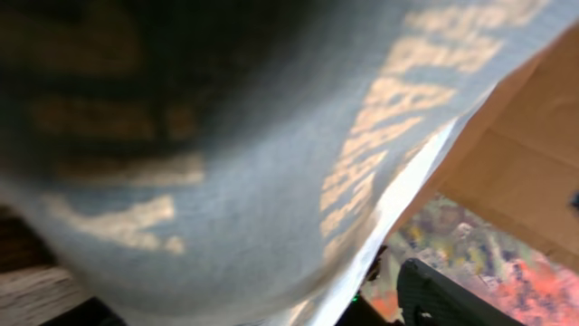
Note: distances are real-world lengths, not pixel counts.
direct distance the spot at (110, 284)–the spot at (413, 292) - 7.9 cm.
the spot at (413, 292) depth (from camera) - 8.3 cm.
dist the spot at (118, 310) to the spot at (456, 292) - 7.7 cm.
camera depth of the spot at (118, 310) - 6.4 cm.
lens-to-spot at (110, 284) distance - 6.7 cm.
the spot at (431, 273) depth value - 7.8 cm.
